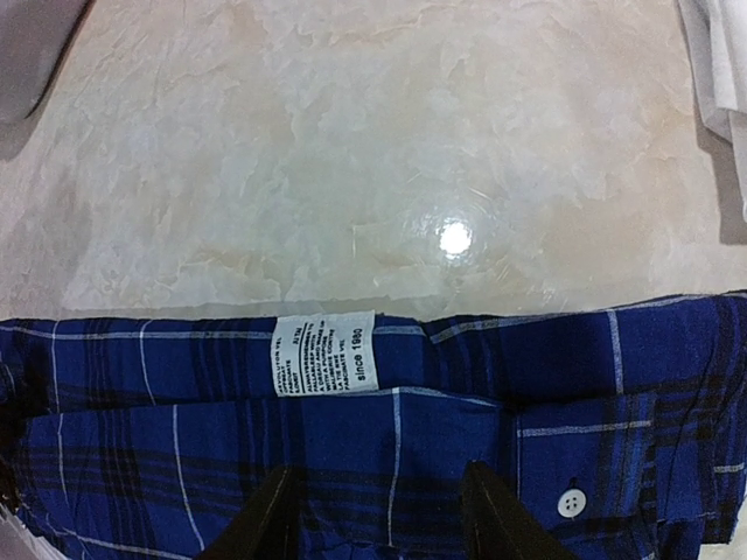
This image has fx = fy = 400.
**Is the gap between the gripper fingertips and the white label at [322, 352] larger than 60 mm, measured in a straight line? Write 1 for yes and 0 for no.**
1

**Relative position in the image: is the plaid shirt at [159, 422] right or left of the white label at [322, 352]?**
left

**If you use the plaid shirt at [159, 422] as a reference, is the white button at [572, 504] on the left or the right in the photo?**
right

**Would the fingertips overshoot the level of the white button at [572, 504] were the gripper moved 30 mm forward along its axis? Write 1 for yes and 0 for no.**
1

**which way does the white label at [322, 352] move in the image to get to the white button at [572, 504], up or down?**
down

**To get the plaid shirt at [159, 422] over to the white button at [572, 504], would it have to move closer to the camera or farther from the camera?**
closer

